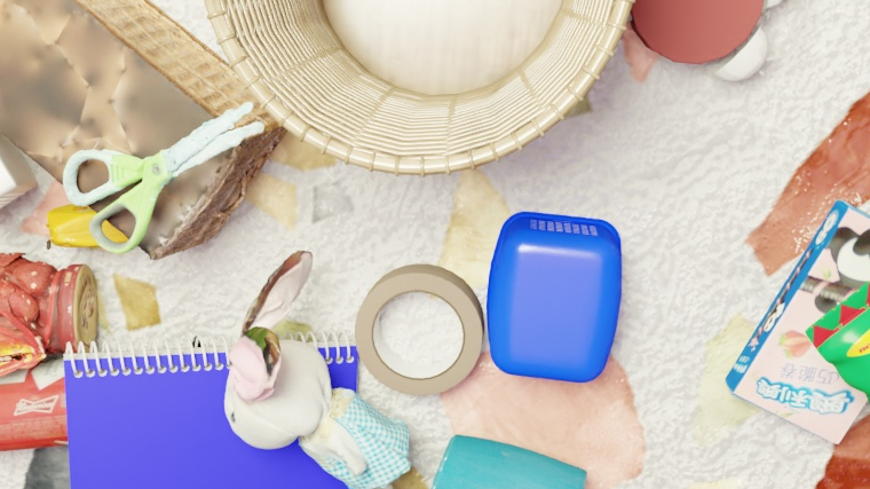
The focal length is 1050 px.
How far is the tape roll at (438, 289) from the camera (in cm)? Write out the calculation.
Opposite edges: (419, 264), (419, 396)
Actual span ≈ 9.8 cm
Span in the image = 396 − 264 = 132 px
Depth = focal length × actual span ÷ span in the image = 1050 × 9.8 ÷ 132 = 78.0 cm
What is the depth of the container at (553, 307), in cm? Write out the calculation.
Opposite edges: (553, 214), (553, 380)
Actual span ≈ 11.7 cm
Span in the image = 380 − 214 = 166 px
Depth = focal length × actual span ÷ span in the image = 1050 × 11.7 ÷ 166 = 74.0 cm
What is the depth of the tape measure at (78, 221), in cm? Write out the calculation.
Opposite edges: (49, 235), (128, 235)
Actual span ≈ 5.7 cm
Span in the image = 128 − 49 = 79 px
Depth = focal length × actual span ÷ span in the image = 1050 × 5.7 ÷ 79 = 75.8 cm
